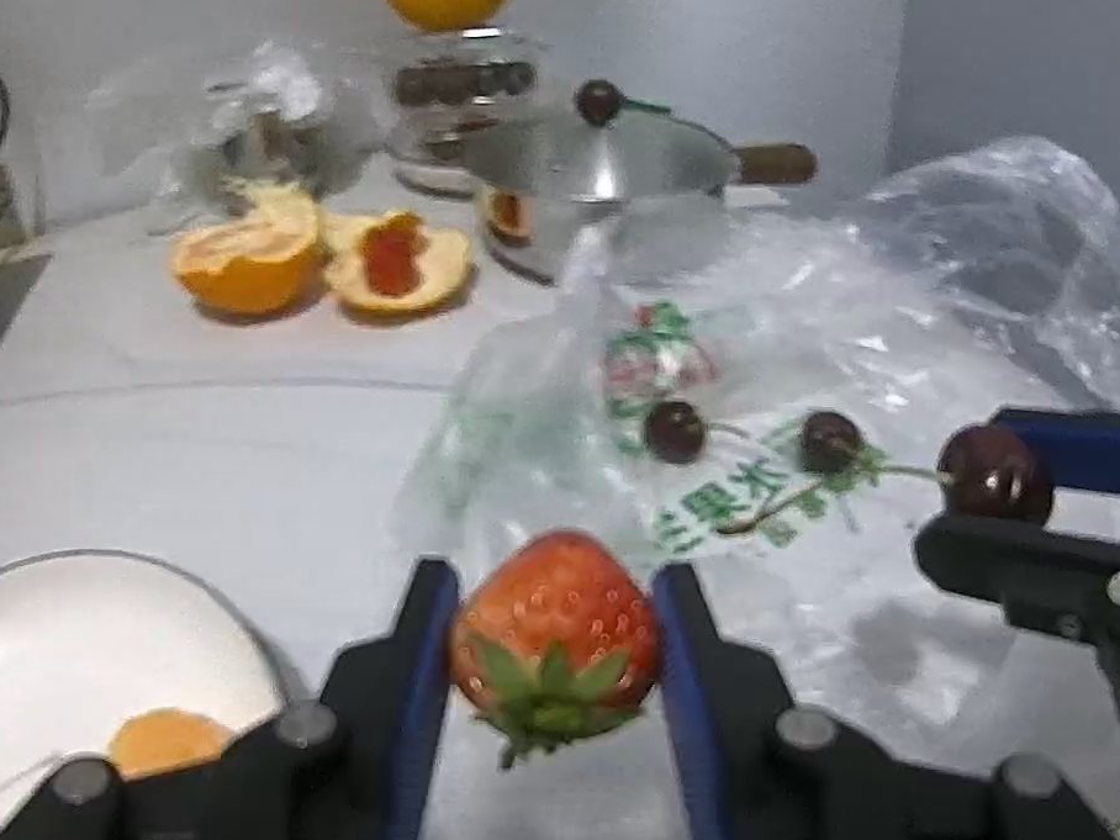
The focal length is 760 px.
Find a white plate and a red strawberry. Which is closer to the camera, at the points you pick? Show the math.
White plate: at (59, 645), depth ≈ 22.3 cm
Red strawberry: at (553, 650), depth ≈ 9.6 cm
Depths: 9.6 < 22.3
Closer to the camera: red strawberry
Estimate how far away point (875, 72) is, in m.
0.791
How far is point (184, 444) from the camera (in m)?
0.336
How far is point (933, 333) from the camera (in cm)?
32.9
